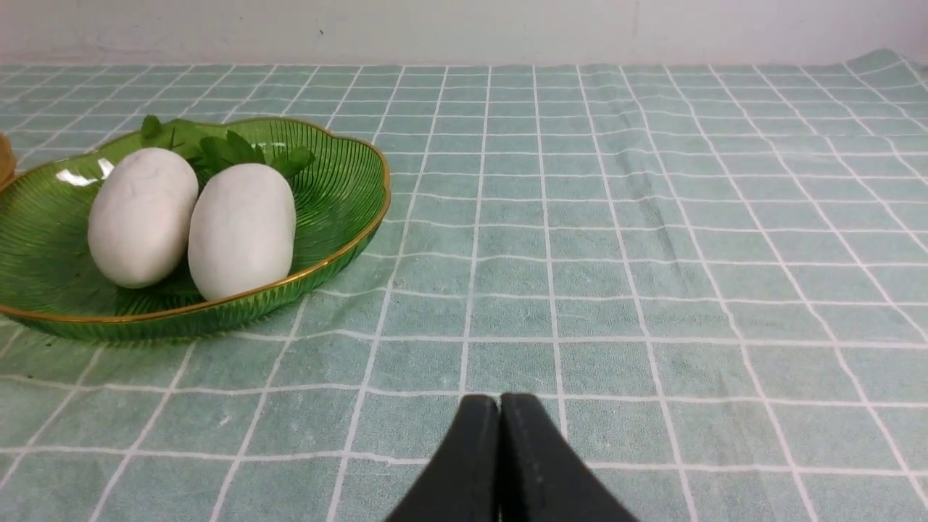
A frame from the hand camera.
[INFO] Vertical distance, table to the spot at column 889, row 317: 0 mm
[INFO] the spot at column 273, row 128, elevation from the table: 38 mm
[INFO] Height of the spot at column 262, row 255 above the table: 37 mm
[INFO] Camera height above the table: 234 mm
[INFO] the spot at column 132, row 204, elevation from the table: 50 mm
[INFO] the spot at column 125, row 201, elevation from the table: 52 mm
